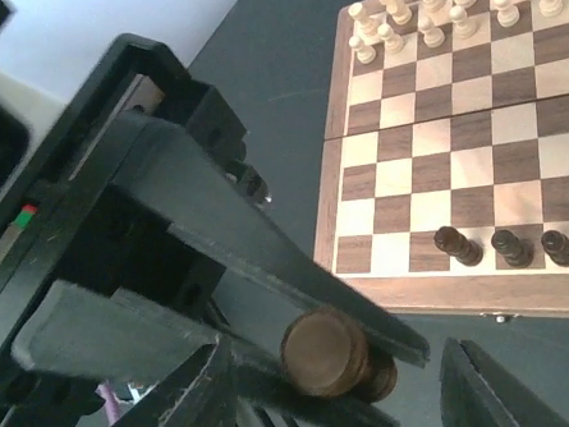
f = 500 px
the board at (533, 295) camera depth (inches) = 11.8
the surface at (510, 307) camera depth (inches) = 12.0
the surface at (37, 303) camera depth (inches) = 4.4
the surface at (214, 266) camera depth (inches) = 6.6
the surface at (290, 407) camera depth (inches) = 4.2
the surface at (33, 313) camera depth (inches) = 4.3
